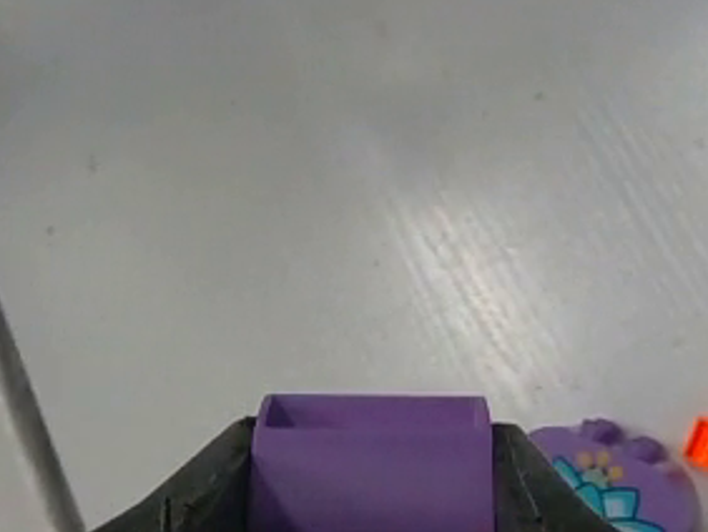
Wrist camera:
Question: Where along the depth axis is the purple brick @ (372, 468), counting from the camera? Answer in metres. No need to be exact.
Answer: The purple brick @ (372, 468) sits about 0.12 metres away.

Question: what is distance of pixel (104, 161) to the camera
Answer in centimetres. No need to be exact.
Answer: Roughly 48 centimetres.

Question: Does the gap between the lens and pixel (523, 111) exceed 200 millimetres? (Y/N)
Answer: Y

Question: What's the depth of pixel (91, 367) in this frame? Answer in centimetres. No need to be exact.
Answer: Pixel (91, 367) sits about 47 centimetres away.

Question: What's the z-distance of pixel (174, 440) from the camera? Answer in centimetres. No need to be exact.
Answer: About 44 centimetres from the camera.

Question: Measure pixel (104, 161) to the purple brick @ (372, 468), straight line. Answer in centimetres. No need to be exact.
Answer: The distance is about 38 centimetres.

